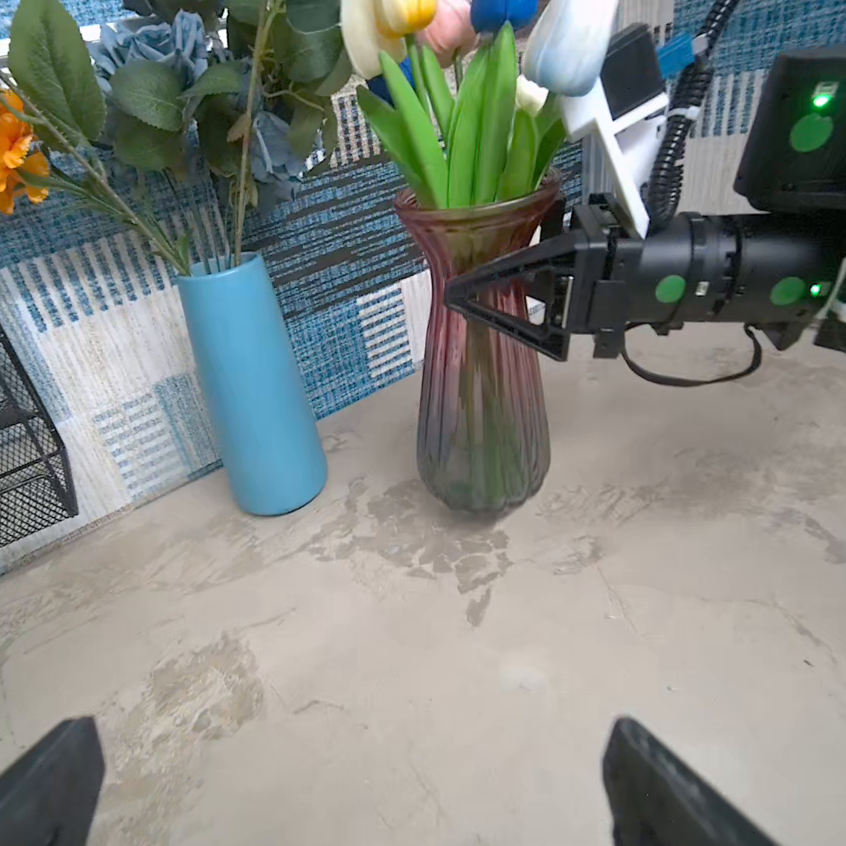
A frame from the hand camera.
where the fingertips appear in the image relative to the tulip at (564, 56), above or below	below
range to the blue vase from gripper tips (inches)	15
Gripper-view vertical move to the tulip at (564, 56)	up
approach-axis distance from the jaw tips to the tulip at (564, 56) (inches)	9
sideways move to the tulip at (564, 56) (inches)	4 to the right
